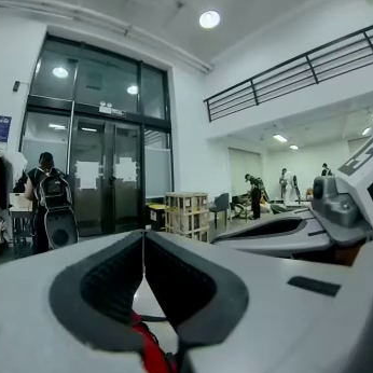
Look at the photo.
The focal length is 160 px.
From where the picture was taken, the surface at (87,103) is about 2.665 m away.
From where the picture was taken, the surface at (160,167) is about 4.029 m away.
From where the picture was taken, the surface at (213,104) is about 4.678 m away.
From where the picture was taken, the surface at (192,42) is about 3.697 m away.
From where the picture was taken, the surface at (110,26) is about 2.323 m away.
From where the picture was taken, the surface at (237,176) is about 5.956 m away.
